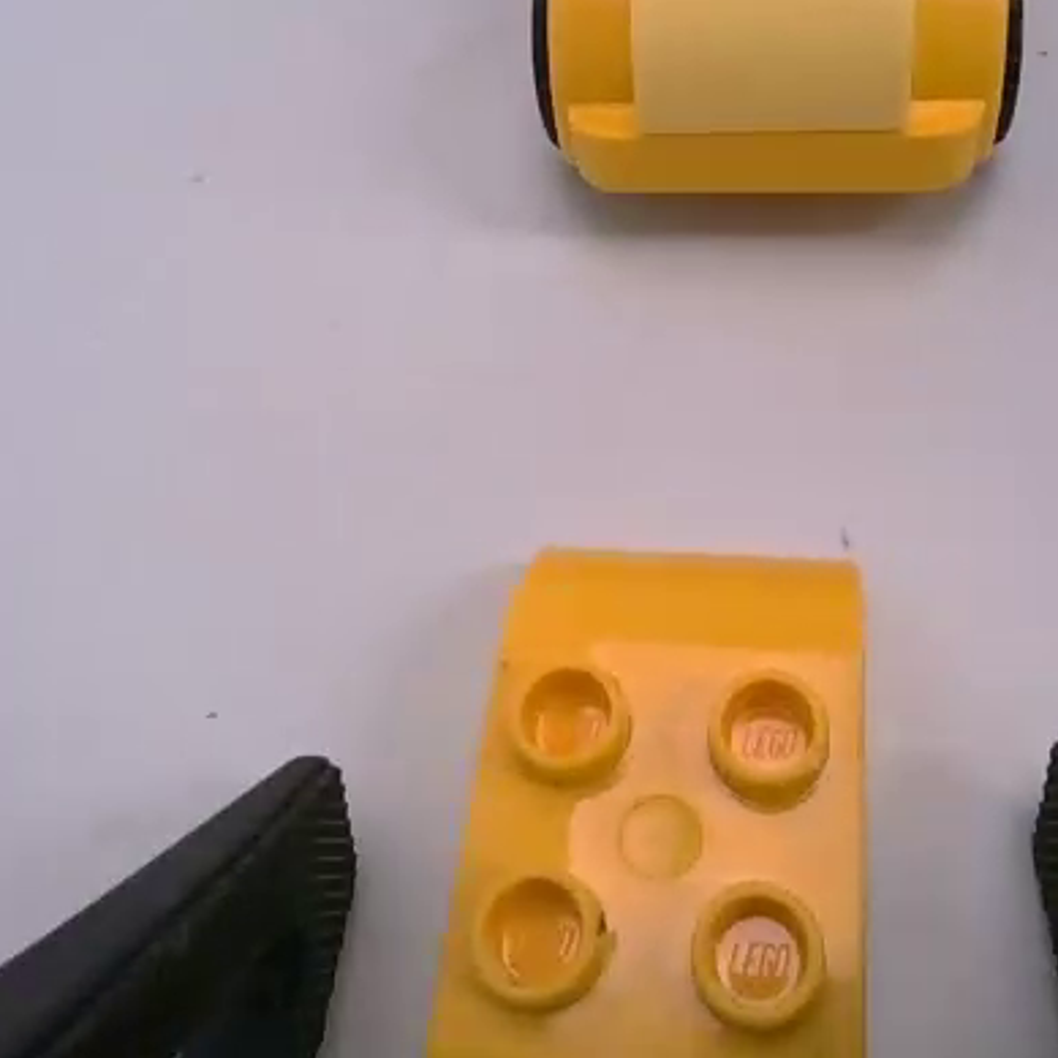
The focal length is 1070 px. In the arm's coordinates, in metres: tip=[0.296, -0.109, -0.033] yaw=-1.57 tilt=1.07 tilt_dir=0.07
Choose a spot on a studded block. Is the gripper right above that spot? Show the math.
Studded block: pixel (673, 806)
Spot straight below the gripper: (695, 806)
Gap right in the picture ≈ 0.000 m
Gap up in the picture ≈ -0.004 m
Picture right, in the arm's axes = (cos(yaw), sin(yaw)) = (cos(-1.57), sin(-1.57)) = (0.001, -1.000)
Picture up, in the arm's axes = (-sin(yaw), cos(yaw)) = (1.000, 0.001)
Move = gap right × picture right + gap up × picture up = 0.000 × (0.001, -1.000) + (-0.004) × (1.000, 0.001) = (-0.004, 0.000) m
New position = tip + move = (0.296, -0.109) + (-0.004, 0.000) = (0.292, -0.109) m
Length of the move = √((-0.004)² + 0.000²) = 0.004 m
Lined up (within 0.02 m)? 0.004 < 0.02, so yes
